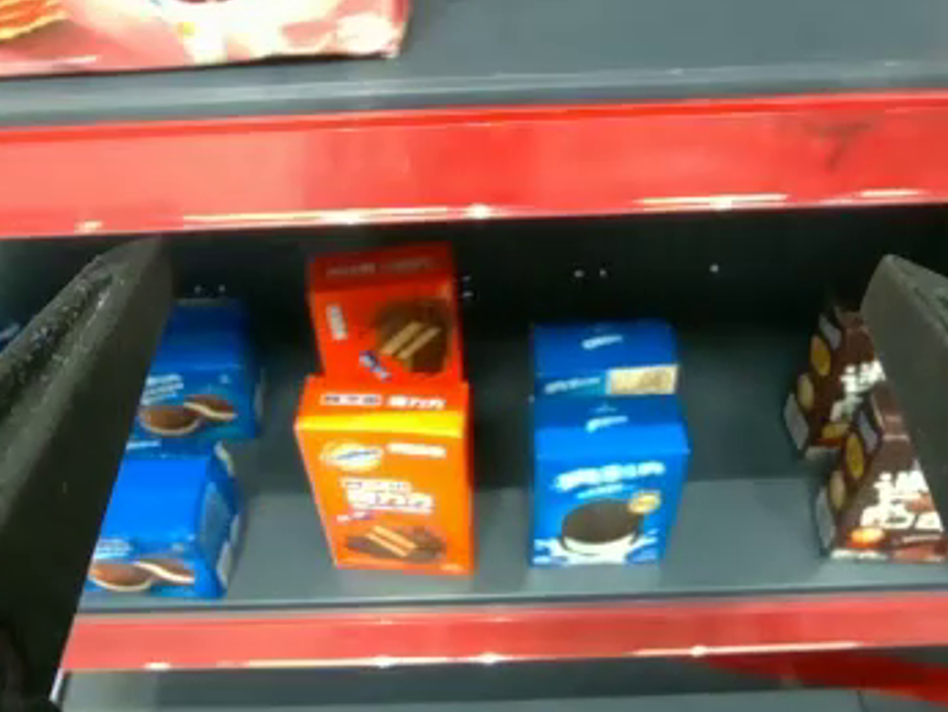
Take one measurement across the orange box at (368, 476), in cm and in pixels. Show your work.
True size ≈ 9.9 cm
Edge pixels: (310, 476), (467, 476)
Apparent size = 467 − 310 = 157 px
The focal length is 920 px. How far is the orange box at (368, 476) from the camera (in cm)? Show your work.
Depth = focal length × true size / apparent size = 920 × 9.9 / 157 = 58.0 cm
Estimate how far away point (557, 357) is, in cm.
60.9
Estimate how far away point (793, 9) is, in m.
0.367
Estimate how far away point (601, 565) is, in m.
0.656
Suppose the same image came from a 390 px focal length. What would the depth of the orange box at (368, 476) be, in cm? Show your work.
Depth = focal length × true size / apparent size = 390 × 9.9 / 157 = 24.6 cm
